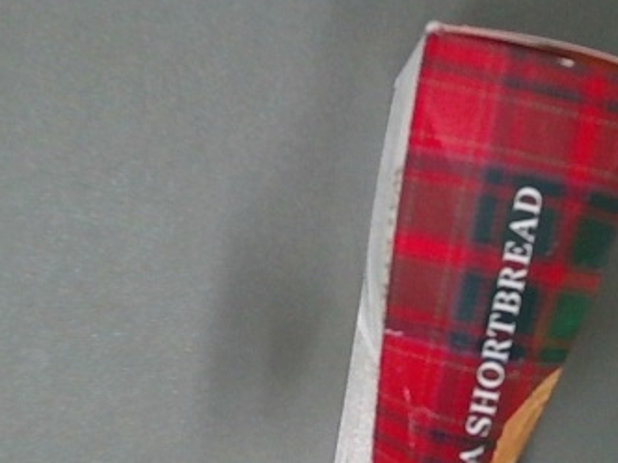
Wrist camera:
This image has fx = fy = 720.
I need to know: is the box near [492, 396] nearer the camera than the grey table near [19, 192] is? Answer: yes
What is the depth value of the point at [86, 374]? A rough figure will do. Answer: about 9 in
How much more remote from the camera is the point at [112, 406] than the point at [470, 277]? A rough figure will do. Answer: about 5 in
distance camera the point at [376, 62]
A rough figure will do. Answer: about 8 in
Need depth of the point at [114, 225] from the camera. A rough figure will do. Answer: about 9 in
